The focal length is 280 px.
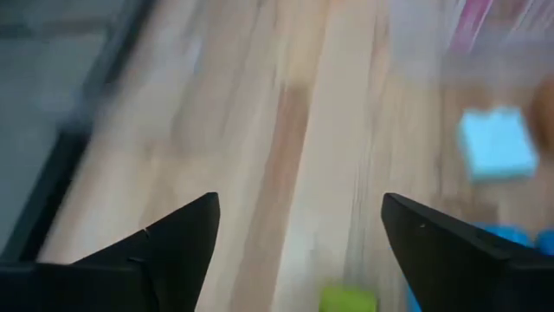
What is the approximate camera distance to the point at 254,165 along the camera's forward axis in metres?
0.236

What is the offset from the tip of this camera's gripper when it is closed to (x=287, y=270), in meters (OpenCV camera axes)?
(-0.004, 0.060, 0.088)

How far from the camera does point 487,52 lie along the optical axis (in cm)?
21.4

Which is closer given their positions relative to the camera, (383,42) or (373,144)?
(373,144)

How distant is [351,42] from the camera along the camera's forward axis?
0.834 feet

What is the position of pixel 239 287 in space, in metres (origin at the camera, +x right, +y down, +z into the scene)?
(-0.029, 0.093, 0.203)

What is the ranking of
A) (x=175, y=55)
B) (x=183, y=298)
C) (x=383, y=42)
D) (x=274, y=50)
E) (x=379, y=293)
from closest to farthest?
(x=183, y=298), (x=379, y=293), (x=383, y=42), (x=274, y=50), (x=175, y=55)

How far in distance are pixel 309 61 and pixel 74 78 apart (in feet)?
0.886

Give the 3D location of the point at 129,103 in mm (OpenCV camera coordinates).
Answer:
(-164, -60, 306)

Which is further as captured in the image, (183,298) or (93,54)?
(93,54)

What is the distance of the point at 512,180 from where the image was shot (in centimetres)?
18.0

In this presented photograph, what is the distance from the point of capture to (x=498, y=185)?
18.1cm

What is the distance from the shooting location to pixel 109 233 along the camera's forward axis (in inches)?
9.86

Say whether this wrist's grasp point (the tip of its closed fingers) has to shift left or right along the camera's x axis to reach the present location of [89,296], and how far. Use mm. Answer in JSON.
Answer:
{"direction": "left", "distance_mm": 39}

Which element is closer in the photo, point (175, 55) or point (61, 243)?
point (61, 243)

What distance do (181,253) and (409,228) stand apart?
6.9 cm

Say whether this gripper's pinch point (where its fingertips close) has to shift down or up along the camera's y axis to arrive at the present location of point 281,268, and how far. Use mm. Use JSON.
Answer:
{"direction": "down", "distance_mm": 59}

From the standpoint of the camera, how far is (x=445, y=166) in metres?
0.194

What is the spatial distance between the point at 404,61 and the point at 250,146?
14.8cm

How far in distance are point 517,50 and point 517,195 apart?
110 millimetres

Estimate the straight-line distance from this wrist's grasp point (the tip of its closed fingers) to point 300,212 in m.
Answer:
0.104

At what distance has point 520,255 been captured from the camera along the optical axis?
60mm

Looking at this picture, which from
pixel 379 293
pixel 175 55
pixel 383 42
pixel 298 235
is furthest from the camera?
pixel 175 55

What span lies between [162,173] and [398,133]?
0.207 m

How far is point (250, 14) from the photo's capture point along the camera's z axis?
305mm

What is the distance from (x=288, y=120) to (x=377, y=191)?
0.310 feet

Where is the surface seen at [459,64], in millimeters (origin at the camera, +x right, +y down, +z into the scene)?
(142, -74, 218)
